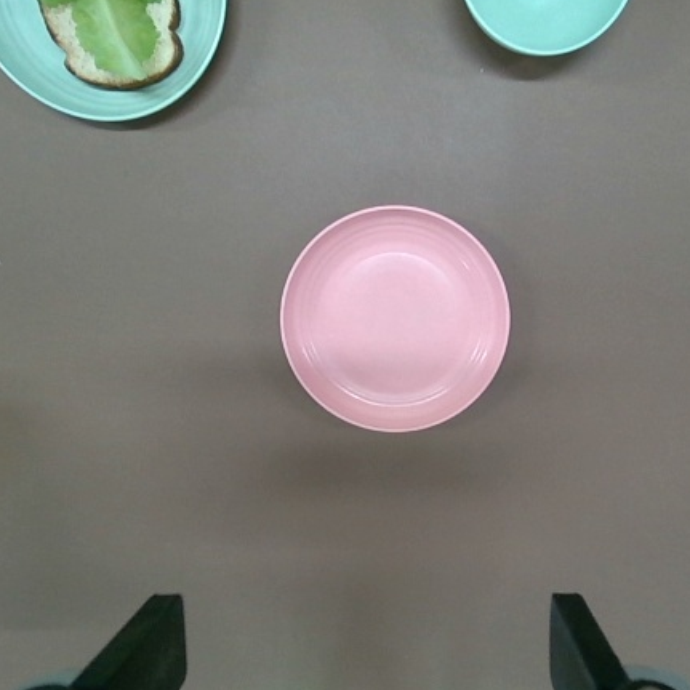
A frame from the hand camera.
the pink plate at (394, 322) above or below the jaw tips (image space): above
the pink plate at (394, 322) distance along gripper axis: 40.2 cm
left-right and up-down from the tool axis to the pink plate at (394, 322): left: 0.3 cm; up: 7.3 cm
